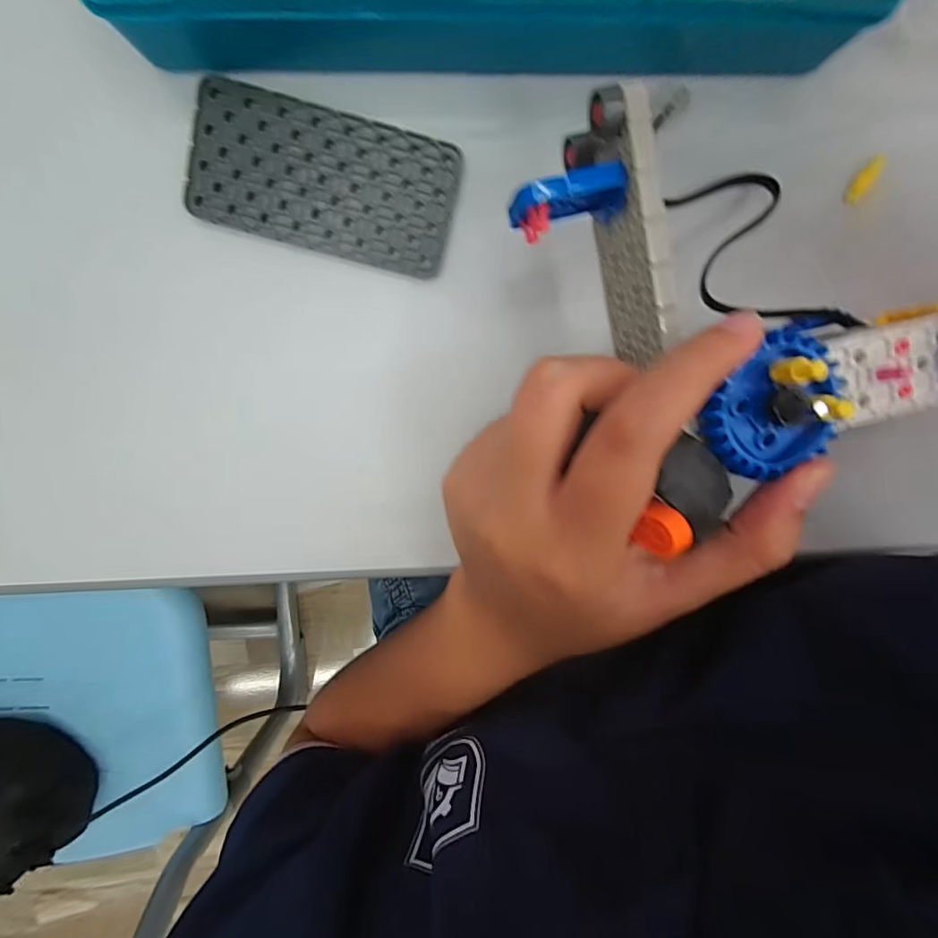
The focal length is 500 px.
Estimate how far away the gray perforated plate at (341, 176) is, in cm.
19.3
